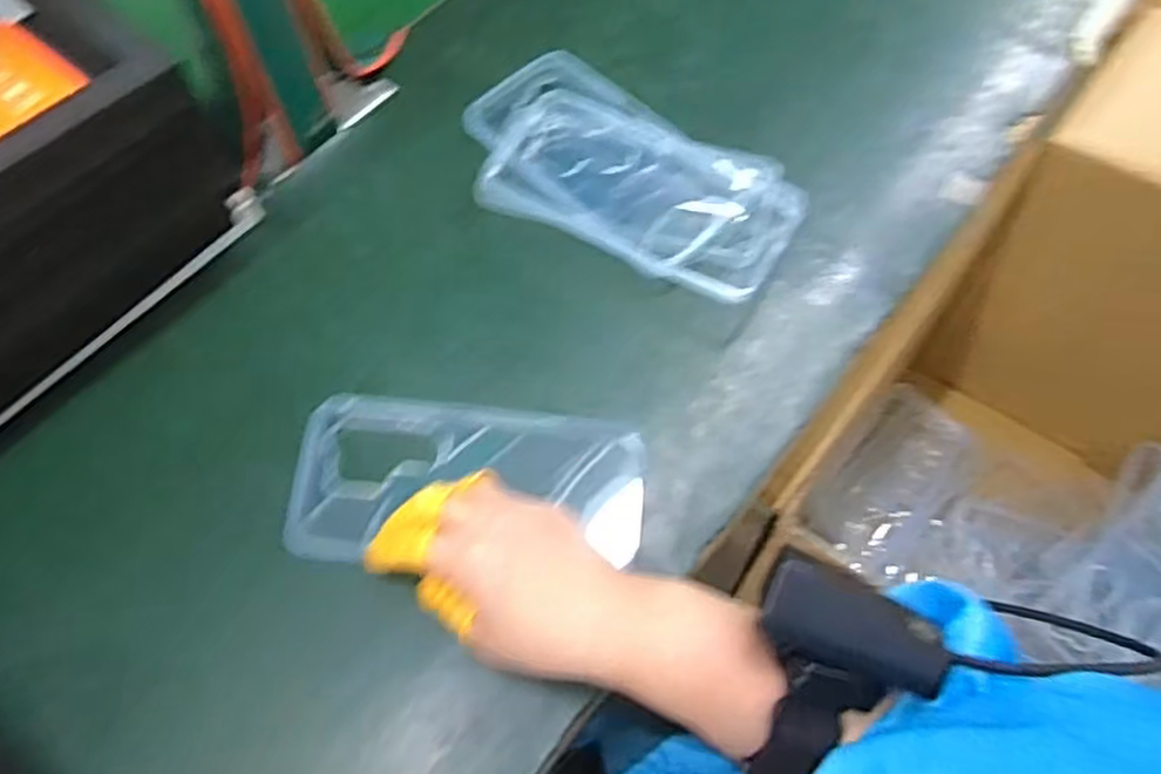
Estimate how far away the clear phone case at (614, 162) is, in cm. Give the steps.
Edge pixels: (473, 102), (777, 263)
Actual span ≈ 21.3 cm
Apparent span = √((777 - 473)² + (263 - 102)²) = 344 px
Focal length ≈ 820 px
Depth = focal length × actual span / apparent span = 820 × 21.3 / 344 = 50.8 cm
